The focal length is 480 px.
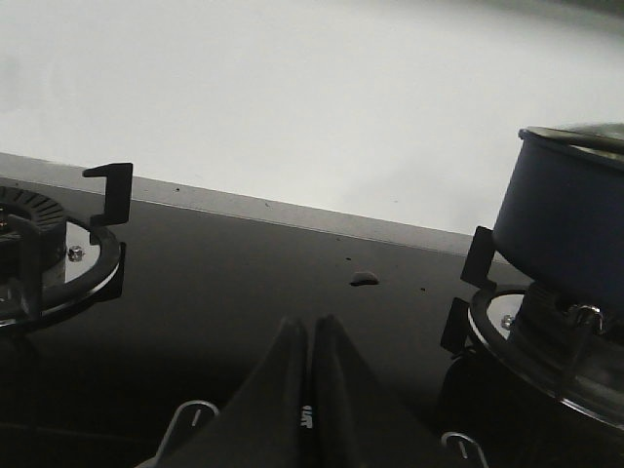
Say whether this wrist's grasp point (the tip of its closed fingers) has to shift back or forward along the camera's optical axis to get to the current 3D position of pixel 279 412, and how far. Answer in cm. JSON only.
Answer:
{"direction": "back", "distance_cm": 4.4}

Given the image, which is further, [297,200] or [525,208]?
[297,200]

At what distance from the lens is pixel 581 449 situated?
0.26 metres

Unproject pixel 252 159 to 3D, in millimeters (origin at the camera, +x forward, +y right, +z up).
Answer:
(561, -71, 65)

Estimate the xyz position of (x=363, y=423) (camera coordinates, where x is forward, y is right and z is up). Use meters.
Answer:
(0.071, 0.007, -0.030)

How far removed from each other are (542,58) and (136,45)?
44.3 cm

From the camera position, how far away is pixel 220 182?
570 mm

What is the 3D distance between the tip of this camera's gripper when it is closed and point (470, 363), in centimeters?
23.4

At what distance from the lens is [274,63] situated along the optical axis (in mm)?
527

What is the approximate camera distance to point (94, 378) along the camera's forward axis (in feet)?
0.79

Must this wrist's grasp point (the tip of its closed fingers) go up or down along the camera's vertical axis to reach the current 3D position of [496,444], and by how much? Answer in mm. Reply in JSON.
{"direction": "down", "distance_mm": 85}

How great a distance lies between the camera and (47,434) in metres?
0.21

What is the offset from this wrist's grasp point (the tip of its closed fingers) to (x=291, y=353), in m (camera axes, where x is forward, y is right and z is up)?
(-0.024, -0.004, 0.006)

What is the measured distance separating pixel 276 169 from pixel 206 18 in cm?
17.7

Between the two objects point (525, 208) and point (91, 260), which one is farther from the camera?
point (91, 260)

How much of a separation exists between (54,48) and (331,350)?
538 millimetres

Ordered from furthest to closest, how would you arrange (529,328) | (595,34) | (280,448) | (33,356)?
(595,34) → (529,328) → (33,356) → (280,448)

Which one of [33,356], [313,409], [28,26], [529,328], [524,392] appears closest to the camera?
[313,409]

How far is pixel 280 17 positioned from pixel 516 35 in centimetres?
25.8

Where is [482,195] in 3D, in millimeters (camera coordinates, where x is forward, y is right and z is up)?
(588, 207, 23)

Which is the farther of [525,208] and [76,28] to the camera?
[76,28]

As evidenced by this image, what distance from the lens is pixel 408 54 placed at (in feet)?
1.74

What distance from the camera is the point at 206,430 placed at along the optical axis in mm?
67

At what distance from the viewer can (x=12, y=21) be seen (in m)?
0.50

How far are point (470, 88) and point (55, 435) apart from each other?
50.5 centimetres

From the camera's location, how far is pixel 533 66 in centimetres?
54.3

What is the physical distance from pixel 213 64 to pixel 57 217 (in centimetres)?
26.0
